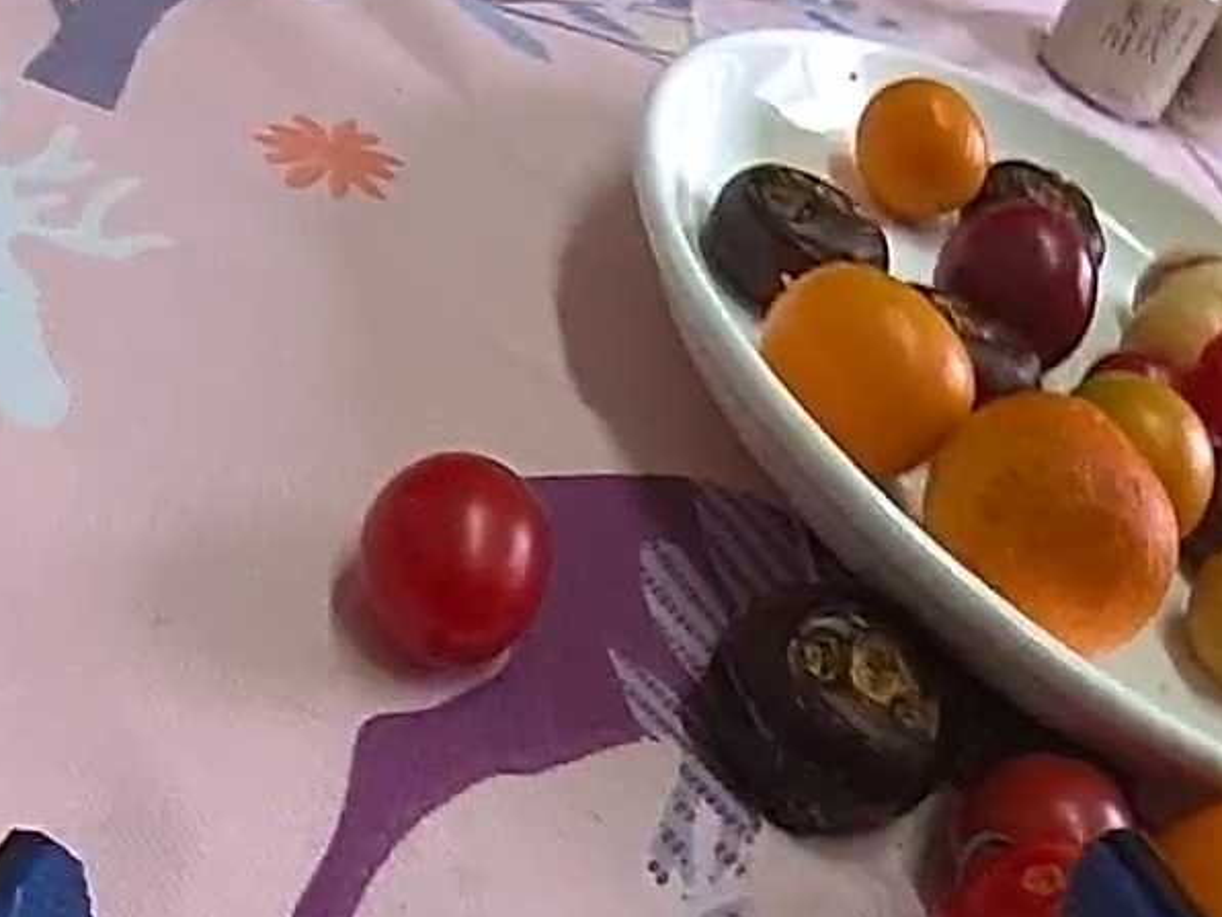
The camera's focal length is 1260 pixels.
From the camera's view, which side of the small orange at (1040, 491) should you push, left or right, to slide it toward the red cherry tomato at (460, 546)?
Right
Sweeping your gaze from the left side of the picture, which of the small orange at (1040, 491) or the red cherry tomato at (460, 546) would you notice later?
The small orange
